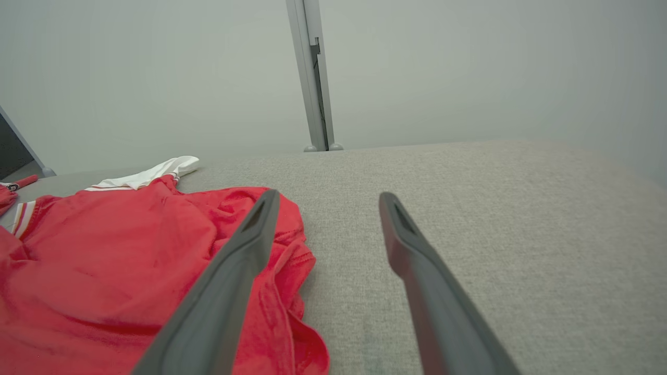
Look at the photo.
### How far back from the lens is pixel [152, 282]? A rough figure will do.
20 cm

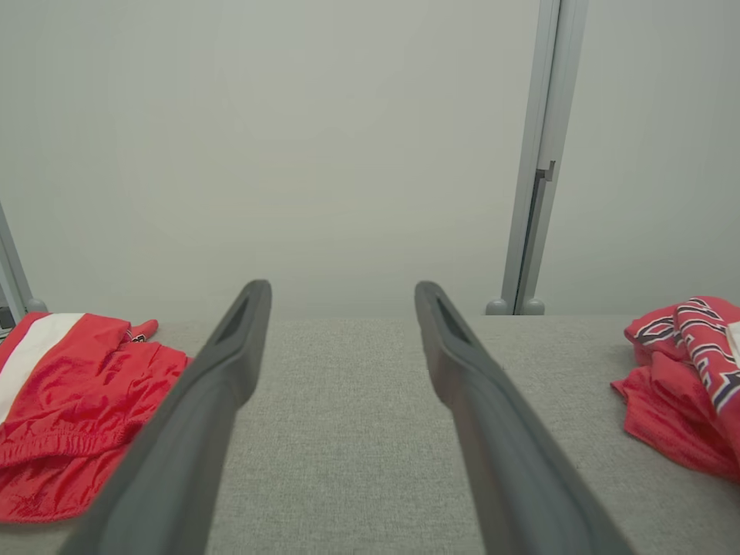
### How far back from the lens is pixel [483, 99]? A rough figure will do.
60 cm

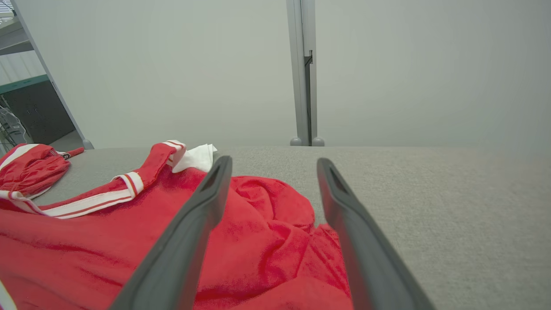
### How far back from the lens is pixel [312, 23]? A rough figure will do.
53 cm

